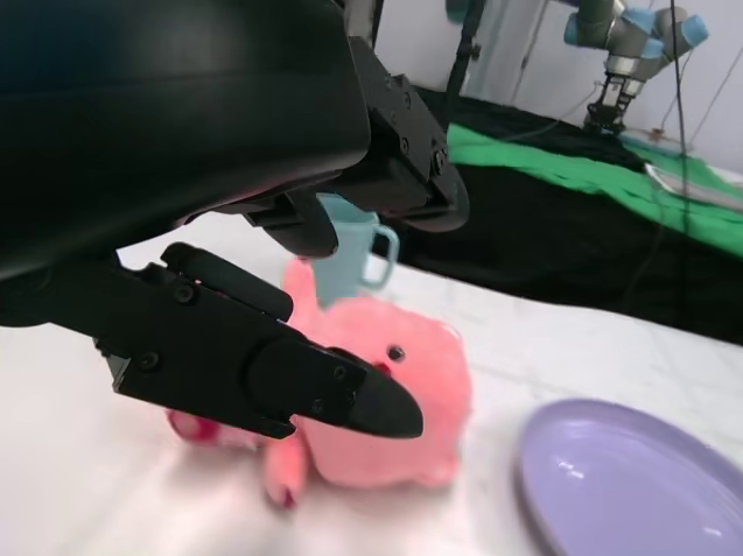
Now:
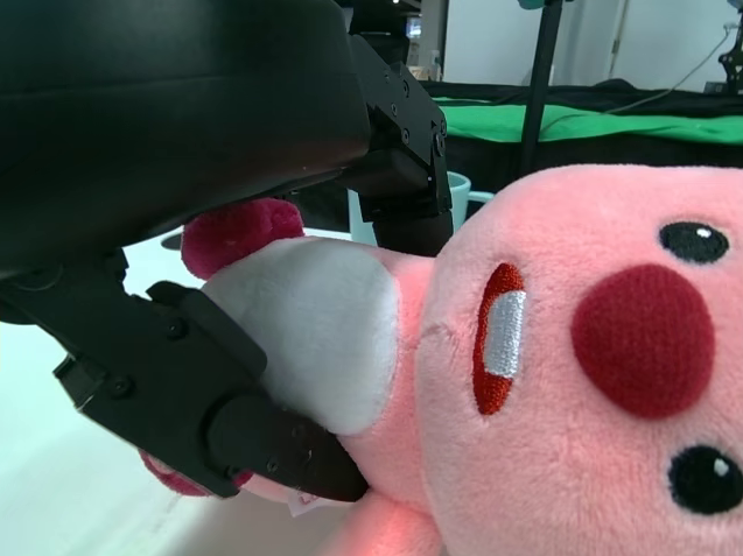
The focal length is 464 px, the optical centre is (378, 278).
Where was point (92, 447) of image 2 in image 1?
hidden
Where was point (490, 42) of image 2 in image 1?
[419, 39]
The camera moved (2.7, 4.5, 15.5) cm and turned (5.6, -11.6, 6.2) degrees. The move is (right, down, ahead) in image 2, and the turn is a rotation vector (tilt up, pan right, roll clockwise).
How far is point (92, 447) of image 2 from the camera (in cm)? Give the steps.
In image 1: hidden, so can't triangulate
Depth by eye ≈ 20.0 cm
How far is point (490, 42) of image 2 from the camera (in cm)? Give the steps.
In image 1: (419, 39)
Lens distortion: small
Without the rotation = (419, 39) rotated by (-5.6, 11.6, -6.2) degrees = (489, 79)
Parallax in y = 79 − 42 = 37 px
Pixels from centre = 79 − 278 = -199 px
Depth = (focal length × move down − pixels from centre × move ahead) / parallax = (464 × 4.5 − (-199) × 15.5) / 37 = (2088 − (-3084.5)) / 37 = 5172.5 / 37 = 139.8 cm
